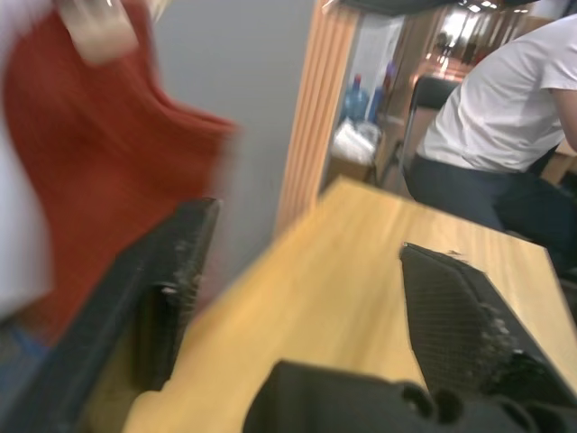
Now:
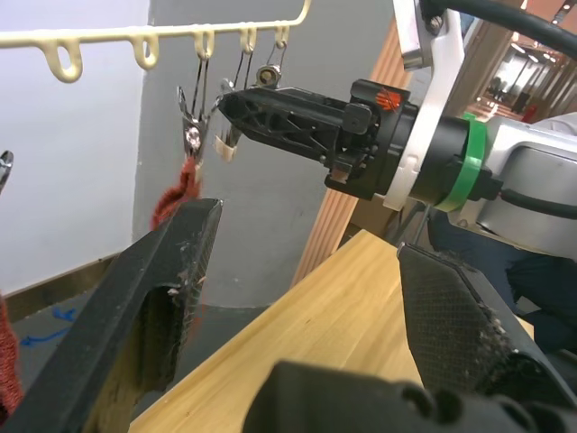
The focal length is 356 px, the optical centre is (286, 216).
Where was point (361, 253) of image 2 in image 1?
[343, 202]
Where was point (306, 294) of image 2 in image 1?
[289, 254]
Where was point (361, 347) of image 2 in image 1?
[364, 298]
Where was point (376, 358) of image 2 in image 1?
[384, 306]
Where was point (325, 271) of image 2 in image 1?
[306, 227]
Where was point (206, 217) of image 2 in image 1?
on the gripper
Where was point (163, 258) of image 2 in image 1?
on the gripper
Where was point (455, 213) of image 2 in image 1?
moved
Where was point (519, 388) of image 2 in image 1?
on the gripper
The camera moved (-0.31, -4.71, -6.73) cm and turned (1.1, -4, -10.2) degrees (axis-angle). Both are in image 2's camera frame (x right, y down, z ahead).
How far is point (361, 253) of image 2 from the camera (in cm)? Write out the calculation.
In image 1: (343, 202)
Lens distortion: small
With the camera's turn undone = (343, 202) rotated by (-1.1, 4, 10.2) degrees = (370, 221)
Shift in y = 221 - 253 = -32 px
Pixels from centre = 221 - 216 = 5 px
Depth = (focal length × move down - pixels from centre × move ahead) / shift = (356 × (-4.71) - 5 × (-6.73)) / (-32) = (-1676.76 - (-33.65)) / (-32) = -1643.11 / (-32) = 51.3 cm
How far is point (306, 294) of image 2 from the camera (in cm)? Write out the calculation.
In image 1: (289, 254)
Lens distortion: small
With the camera's turn undone = (289, 254) rotated by (-1.1, 4, 10.2) degrees = (306, 263)
Shift in y = 263 - 294 = -31 px
Pixels from centre = 263 - 216 = 47 px
Depth = (focal length × move down - pixels from centre × move ahead) / shift = (356 × (-4.71) - 47 × (-6.73)) / (-31) = (-1676.76 - (-316.31)) / (-31) = -1360.45 / (-31) = 43.9 cm
